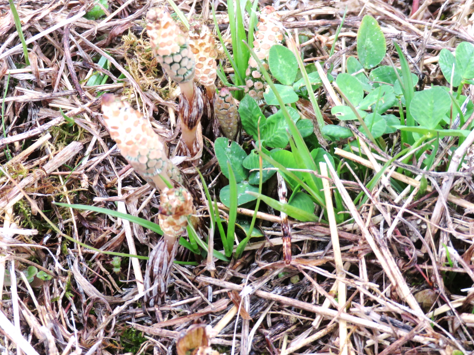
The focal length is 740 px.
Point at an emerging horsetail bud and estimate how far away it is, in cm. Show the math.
Location: (178, 72)
Endpoints: (159, 8), (198, 152)
Apparent size = √((198 − 159)² + (152 − 8)²) = 149 px
Physical size ≈ 5.0 cm
Distance from the camera = focal length × physical size ÷ apparent size = 740 × 5.0 ÷ 149 = 24.8 cm
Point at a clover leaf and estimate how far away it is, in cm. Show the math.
Location: (370, 43)
Endpoints: (369, 15), (371, 68)
Apparent size = √((371 − 369)² + (68 − 15)²) = 53 px
Physical size ≈ 2.1 cm
Distance from the camera = focal length × physical size ÷ apparent size = 740 × 2.1 ÷ 53 = 29.3 cm
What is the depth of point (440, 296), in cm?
25.8
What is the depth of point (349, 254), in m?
0.27
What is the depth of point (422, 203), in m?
0.27
